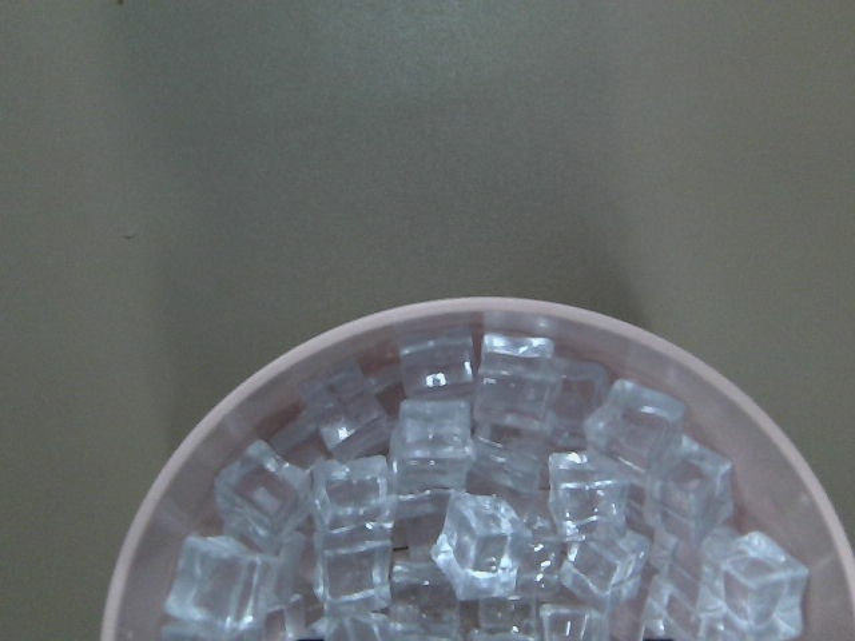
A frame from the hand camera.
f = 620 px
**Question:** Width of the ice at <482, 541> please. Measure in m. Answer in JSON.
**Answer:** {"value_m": 0.028}

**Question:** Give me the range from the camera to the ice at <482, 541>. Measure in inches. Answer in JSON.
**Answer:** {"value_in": 8.2}

